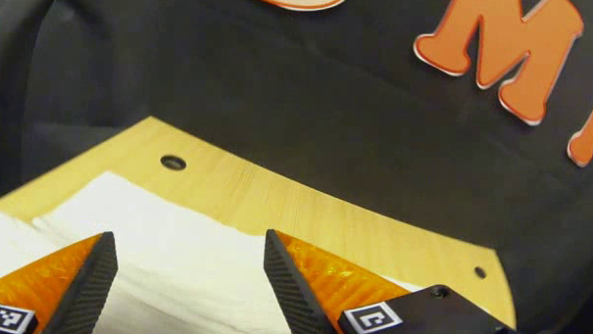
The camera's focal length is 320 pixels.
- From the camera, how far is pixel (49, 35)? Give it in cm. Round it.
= 43
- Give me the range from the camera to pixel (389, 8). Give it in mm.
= 479
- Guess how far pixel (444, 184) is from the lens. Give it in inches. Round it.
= 26
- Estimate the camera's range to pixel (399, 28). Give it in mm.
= 499
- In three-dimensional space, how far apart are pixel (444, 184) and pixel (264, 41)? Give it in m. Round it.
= 0.52
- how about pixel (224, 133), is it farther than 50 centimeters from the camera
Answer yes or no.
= Yes.
